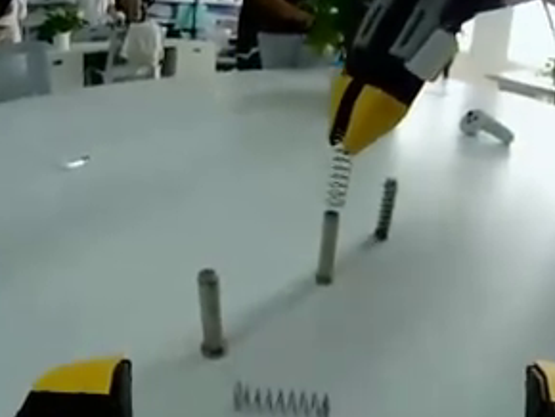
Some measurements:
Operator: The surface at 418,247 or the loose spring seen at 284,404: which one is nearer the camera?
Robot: The loose spring seen at 284,404.
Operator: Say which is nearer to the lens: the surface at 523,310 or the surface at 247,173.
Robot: The surface at 523,310.
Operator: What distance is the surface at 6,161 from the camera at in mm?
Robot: 512 millimetres.
